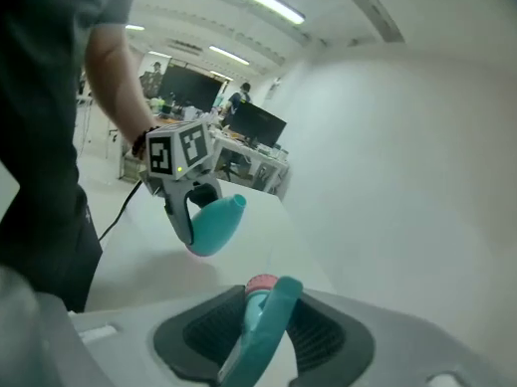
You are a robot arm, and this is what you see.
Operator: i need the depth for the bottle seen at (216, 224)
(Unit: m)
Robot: 0.23 m.
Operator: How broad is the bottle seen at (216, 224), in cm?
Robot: 7 cm.
